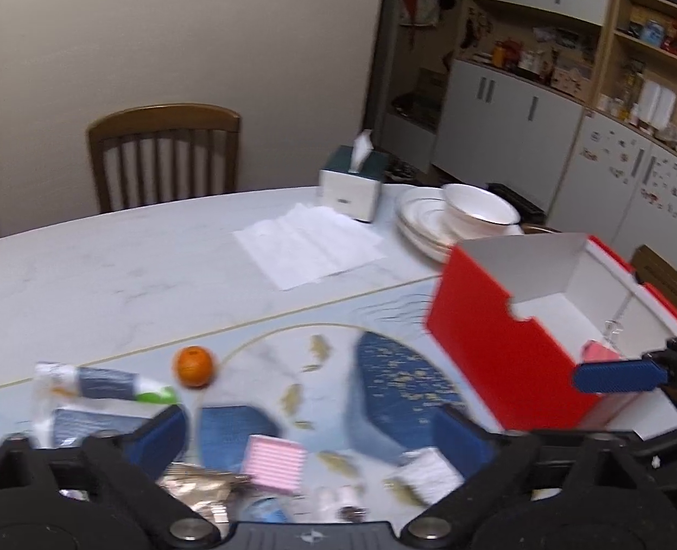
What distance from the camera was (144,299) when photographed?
414mm

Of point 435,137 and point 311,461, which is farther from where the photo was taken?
point 435,137

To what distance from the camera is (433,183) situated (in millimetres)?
2798

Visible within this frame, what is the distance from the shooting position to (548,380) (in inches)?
11.54

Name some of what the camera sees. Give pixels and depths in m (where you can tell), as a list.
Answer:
- patterned mat (385, 390): 0.366 m
- foil wrapper (198, 488): 0.221 m
- white packet (426, 474): 0.271 m
- red box (526, 341): 0.315 m
- green cap (159, 396)
- table (98, 276): 0.433 m

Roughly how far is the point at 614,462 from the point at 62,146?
1.288 m

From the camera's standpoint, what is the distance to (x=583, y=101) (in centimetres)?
174.6

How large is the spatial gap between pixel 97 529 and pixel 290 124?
4.519ft

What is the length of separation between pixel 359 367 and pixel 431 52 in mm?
2871

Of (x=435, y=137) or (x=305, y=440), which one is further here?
(x=435, y=137)

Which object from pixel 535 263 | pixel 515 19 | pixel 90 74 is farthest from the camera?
pixel 515 19

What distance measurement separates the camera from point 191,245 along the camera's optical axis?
1.682 ft

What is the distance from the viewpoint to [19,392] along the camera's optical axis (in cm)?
28.2

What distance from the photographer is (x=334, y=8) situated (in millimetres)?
1126

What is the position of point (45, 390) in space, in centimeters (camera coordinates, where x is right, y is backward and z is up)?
(-21.0, -22.8, -7.9)

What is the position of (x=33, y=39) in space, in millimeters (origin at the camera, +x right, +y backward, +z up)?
(-785, -717, 660)

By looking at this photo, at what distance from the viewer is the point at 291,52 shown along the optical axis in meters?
1.155

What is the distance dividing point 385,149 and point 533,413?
3137 millimetres
